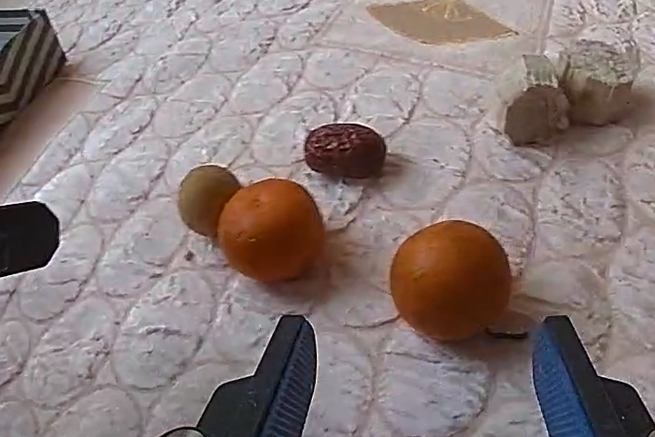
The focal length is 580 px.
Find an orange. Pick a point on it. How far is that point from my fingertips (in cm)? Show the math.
Where the fingertips would meet: at (418, 345), depth ≈ 12.9 cm
Orange: at (448, 275), depth ≈ 14.0 cm
Forward = object depth - fingertip depth = 14.0 - 12.9 = 1.1 cm
Right of the fingertips ≈ 0.7 cm
Down from the fingertips ≈ -1.5 cm
Distance = √(forward² + right² + down²) = √(1.1² + 0.7² + (-1.5)²) = 2.0 cm
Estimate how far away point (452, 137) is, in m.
0.211
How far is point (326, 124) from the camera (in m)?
0.202
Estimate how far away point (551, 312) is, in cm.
15.9
